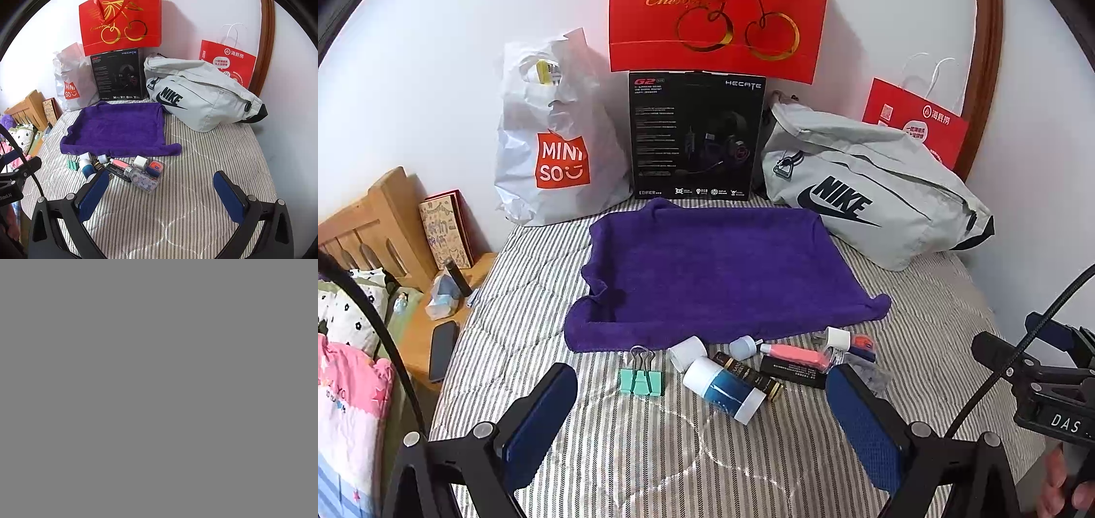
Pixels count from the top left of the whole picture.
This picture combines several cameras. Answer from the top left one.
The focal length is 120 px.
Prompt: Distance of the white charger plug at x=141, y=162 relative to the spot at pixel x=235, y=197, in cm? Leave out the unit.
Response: 24.2

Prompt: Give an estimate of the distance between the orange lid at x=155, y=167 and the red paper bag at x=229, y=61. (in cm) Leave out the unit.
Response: 44.0

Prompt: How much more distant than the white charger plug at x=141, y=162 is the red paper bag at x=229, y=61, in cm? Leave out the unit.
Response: 5.9

